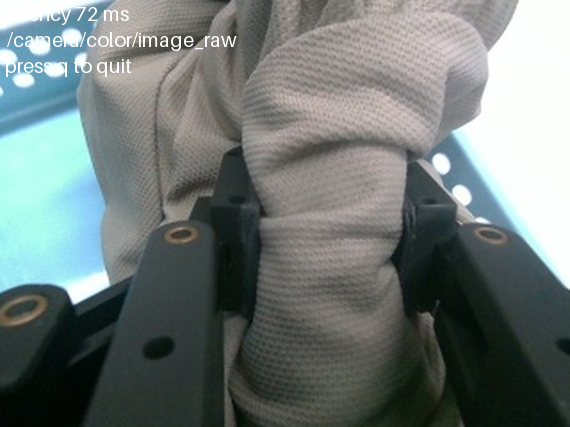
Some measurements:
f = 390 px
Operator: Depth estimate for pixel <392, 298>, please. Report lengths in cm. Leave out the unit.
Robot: 8.3
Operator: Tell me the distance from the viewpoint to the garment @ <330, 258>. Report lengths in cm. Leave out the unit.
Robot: 7.6
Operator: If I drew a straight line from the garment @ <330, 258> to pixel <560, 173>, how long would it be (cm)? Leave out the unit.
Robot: 24.4
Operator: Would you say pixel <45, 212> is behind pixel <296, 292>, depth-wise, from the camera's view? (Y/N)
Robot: Y
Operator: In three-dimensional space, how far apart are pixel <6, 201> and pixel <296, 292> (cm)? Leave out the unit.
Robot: 18.1
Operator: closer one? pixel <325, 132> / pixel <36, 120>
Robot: pixel <325, 132>
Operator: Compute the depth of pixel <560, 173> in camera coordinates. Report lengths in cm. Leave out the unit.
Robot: 24.8
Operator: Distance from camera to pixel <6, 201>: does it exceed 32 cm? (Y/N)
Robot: N
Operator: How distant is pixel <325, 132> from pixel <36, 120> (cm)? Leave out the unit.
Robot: 19.4
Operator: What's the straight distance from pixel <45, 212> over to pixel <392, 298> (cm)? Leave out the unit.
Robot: 18.0
